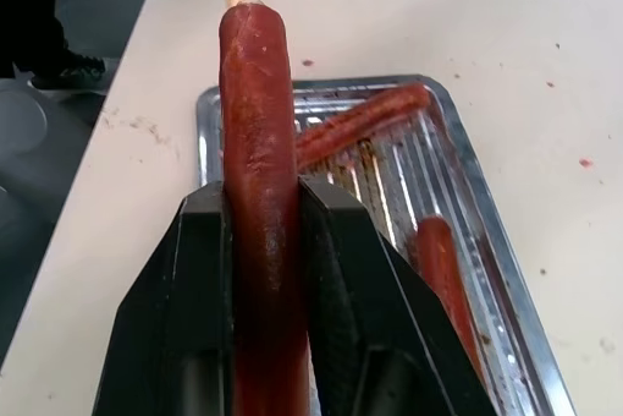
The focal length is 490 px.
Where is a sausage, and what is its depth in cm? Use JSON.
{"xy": [391, 105], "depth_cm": 24.3}
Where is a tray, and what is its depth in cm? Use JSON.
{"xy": [411, 173], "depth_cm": 23.8}
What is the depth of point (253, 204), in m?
0.086
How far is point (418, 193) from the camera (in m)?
0.232
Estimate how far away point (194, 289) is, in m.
0.063
